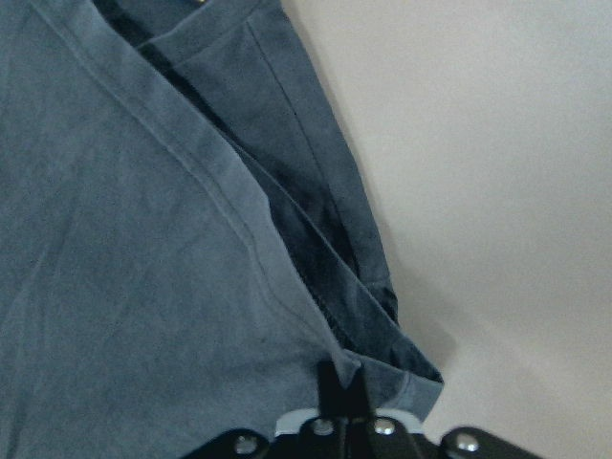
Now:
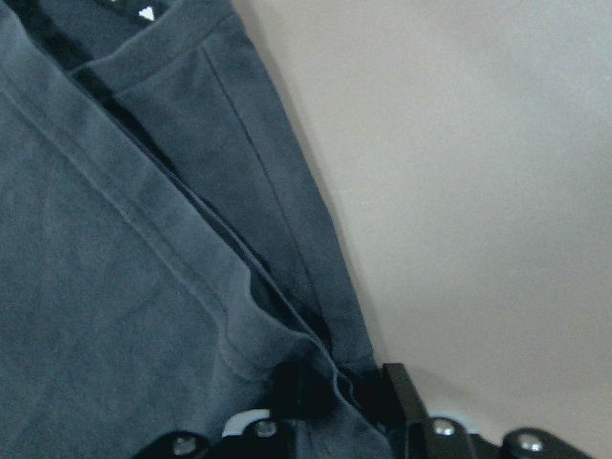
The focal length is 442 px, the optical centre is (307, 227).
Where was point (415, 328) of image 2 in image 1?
[427, 251]
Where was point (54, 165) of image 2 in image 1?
[126, 122]
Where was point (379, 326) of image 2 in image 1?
[397, 250]
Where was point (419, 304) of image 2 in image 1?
[430, 231]
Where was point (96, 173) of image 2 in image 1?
[161, 127]
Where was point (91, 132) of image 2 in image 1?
[157, 93]
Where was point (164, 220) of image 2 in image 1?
[218, 165]
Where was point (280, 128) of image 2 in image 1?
[313, 85]
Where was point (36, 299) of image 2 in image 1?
[116, 233]
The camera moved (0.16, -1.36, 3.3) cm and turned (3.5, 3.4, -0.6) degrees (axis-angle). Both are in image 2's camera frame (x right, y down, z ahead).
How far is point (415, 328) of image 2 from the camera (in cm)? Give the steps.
Match in image 1: (427, 251)
Lens distortion: small
Corrected for the turn = (427, 251) rotated by (-3.5, -3.4, 0.6) degrees = (399, 279)
Disparity in y = 279 - 328 = -49 px
Pixels from centre = 279 - 227 = 52 px
Depth = (focal length * move down - pixels from centre * move ahead) / disparity = (442 * (-1.36) - 52 * 3.3) / (-49) = (-601.12 - 171.6) / (-49) = -772.72 / (-49) = 15.8 cm
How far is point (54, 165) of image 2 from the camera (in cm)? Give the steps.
Match in image 1: (126, 122)
Lens distortion: small
Corrected for the turn = (126, 122) rotated by (-3.5, -3.4, 0.6) degrees = (98, 146)
Disparity in x = 98 - 54 = 44 px
Pixels from centre = 98 - 307 = -209 px
Depth = (focal length * move right - pixels from centre * move ahead) / disparity = (442 * 0.16 - (-209) * 3.3) / 44 = (70.72 - (-689.7)) / 44 = 760.42 / 44 = 17.3 cm
